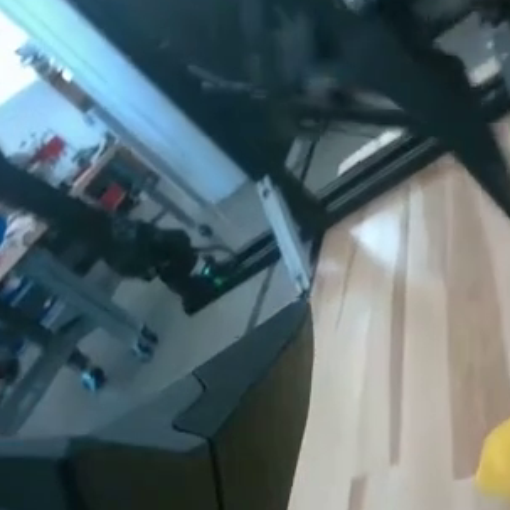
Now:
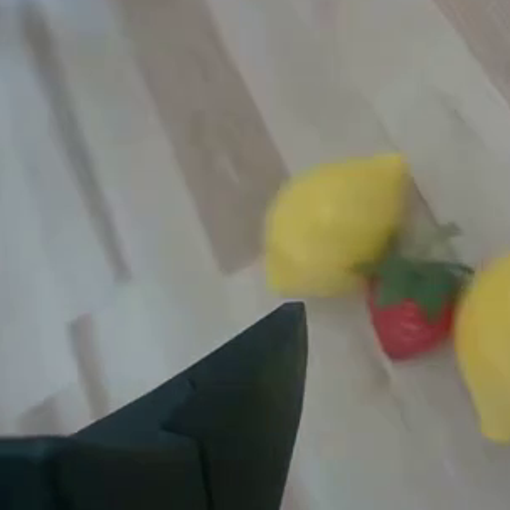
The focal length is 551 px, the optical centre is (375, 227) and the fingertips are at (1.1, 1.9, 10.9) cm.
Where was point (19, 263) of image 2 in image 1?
[339, 431]
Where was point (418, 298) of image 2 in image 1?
out of view
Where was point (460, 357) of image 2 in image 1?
out of view
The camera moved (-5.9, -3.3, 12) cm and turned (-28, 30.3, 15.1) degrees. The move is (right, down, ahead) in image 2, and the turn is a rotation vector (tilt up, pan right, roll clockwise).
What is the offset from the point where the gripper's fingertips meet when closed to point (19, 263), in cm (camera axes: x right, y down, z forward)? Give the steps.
In image 1: (339, 431)
Lens distortion: small
Corrected for the turn = (339, 431) rotated by (28, -30.3, -15.1) degrees = (43, 205)
Parallax in y = 205 − 263 = -58 px
Pixels from centre = 205 − 227 = -22 px
Depth = (focal length × move down − pixels from centre × move ahead) / parallax = (551 × (-3.3) − (-22) × 12) / (-58) = (-1818.3 − (-264)) / (-58) = -1554.3 / (-58) = 26.8 cm
Right of the camera ≈ -17.5 cm
Down from the camera ≈ 1.8 cm
From the fingertips = (right, down, depth) − fingertips = (-17.5, 1.8, 26.8) − (1.1, 1.9, 10.9) = (-18.6, -0.1, 15.9) cm
Between the fingers? no
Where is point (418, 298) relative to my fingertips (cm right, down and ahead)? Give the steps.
In image 1: out of view, so can't triangulate
Estimated depth ≈ 17.0 cm
Right of the camera = (x − centre x) × depth / focal length = (418 − 375) × 17.0 / 551 = 1.3 cm
Down from the camera = (y − centre y) × depth / focal length = (298 − 227) × 17.0 / 551 = 2.2 cm
From the fingertips = (right, down, depth) − fingertips = (1.3, 2.2, 17.0) − (1.1, 1.9, 10.9) = (0.2, 0.3, 6.1) cm
Between the fingers? no
